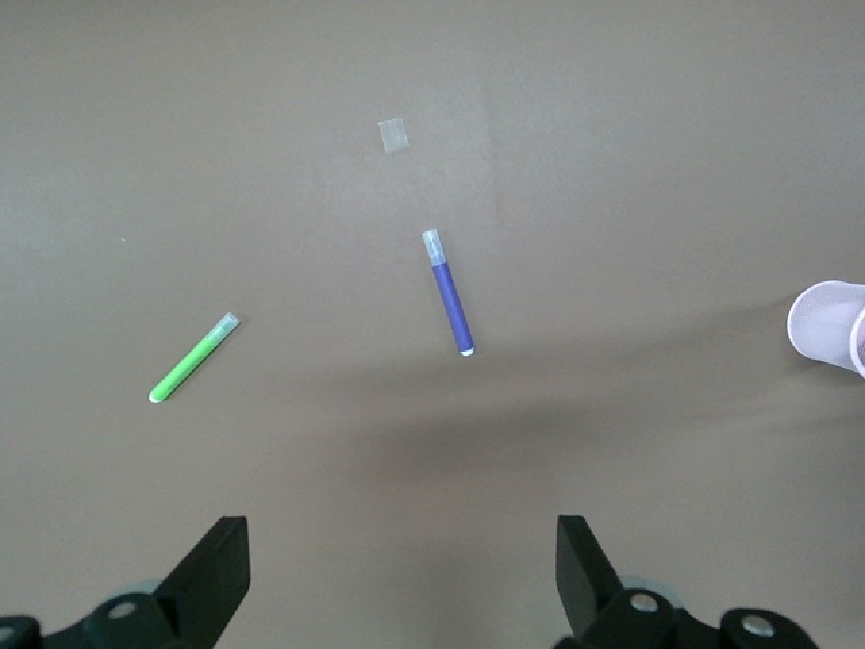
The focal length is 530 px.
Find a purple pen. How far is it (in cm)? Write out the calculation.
Pixel: (430, 237)
Edge pixels: (429, 230), (468, 355)
Size in pixels = √((468 − 429)² + (355 − 230)²) = 131 px
True size ≈ 13.2 cm
Distance from the camera = focal length × true size ÷ size in pixels = 530 × 13.2 ÷ 131 = 53.4 cm
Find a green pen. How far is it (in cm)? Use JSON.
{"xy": [208, 344], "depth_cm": 55.0}
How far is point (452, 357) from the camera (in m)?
0.547
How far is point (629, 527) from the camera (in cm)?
56.7
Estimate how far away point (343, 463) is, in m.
0.572
